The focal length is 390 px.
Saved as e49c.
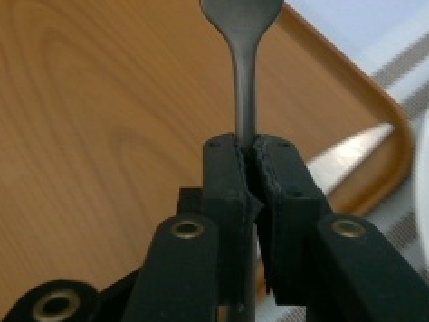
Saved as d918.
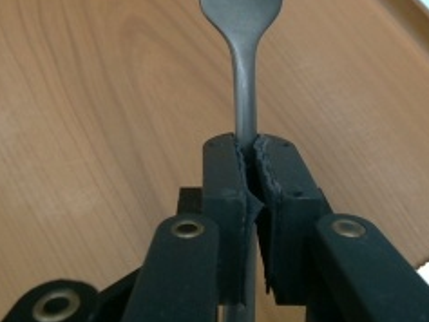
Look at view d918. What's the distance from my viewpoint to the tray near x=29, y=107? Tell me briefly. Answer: Roughly 0.191 m.
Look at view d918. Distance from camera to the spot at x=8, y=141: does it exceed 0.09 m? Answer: yes
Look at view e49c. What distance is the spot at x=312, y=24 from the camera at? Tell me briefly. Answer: Maybe 0.238 m.
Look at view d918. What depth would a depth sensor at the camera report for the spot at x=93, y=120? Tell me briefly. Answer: Looks like 0.187 m.
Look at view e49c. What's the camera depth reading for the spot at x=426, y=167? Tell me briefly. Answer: That's 0.168 m.
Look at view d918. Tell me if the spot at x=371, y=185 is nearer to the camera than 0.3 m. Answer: yes
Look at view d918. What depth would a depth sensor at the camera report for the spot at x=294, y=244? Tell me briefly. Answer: Roughly 0.077 m.
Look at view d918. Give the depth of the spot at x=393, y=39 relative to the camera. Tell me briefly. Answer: 0.192 m or so.
